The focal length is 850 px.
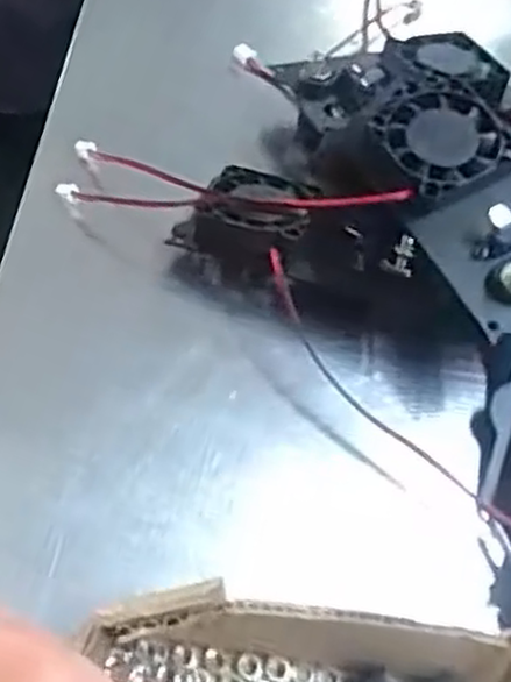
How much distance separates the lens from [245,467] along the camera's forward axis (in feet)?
1.121

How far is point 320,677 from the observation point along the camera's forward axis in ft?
0.817

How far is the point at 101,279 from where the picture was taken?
13.21 inches

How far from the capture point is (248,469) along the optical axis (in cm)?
34.2

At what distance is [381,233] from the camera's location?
29.8 centimetres

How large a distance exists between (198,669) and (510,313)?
0.143 m

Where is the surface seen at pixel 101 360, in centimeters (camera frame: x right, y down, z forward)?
(-6.3, 0.7, 34.2)

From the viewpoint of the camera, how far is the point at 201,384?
1.096 ft

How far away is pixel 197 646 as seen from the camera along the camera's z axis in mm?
247

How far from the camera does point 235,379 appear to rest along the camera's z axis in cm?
32.9

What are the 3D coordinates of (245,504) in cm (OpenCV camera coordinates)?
(-0.6, 6.3, 34.6)

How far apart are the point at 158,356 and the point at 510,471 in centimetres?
13.2

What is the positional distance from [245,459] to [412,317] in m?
0.088

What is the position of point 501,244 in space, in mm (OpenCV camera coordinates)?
(78, -32, 285)

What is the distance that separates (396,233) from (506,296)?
0.133ft

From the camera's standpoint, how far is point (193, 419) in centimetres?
33.8
